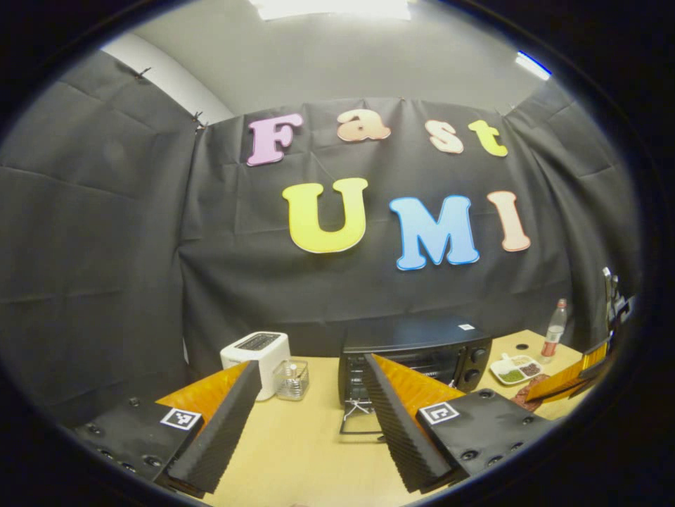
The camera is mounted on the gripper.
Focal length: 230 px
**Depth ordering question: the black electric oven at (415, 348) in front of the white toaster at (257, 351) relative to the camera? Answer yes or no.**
Yes

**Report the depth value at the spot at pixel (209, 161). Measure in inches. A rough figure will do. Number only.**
39

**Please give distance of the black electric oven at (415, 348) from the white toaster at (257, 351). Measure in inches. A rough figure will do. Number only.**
16

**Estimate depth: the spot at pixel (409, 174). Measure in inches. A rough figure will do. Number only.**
36

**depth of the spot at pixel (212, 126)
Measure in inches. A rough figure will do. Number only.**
41

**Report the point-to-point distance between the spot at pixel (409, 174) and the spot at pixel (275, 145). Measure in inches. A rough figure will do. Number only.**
27

